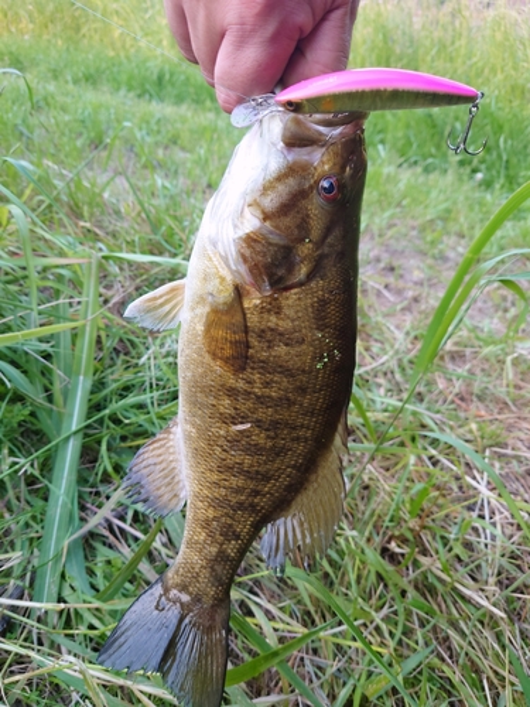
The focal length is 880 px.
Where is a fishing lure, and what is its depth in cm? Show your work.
Pixel: (368, 96)
Edges: (232, 113), (481, 96)
Apparent size = sqrt((481 - 232)**2 + (113 - 96)**2) = 250 px
Physical size ~ 12.2 cm
Depth = focal length * physical size / apparent size = 880 * 12.2 / 250 = 42.9 cm
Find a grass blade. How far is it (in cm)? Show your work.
Pixel: (68, 448)
Edges: (45, 601), (96, 256)
Apparent size = sqrt((96 - 45)**2 + (601 - 256)**2) = 349 px
Physical size ~ 26.2 cm
Depth = focal length * physical size / apparent size = 880 * 26.2 / 349 = 66.1 cm
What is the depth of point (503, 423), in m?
0.837
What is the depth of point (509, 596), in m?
0.703
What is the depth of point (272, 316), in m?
0.540
